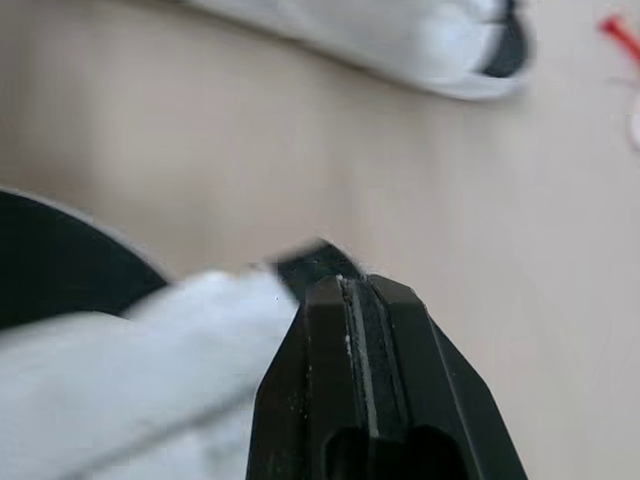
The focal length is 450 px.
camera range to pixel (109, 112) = 15.4 cm
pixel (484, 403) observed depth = 6.2 cm
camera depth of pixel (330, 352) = 6.5 cm
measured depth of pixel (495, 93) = 24.6 cm
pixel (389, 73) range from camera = 21.6 cm
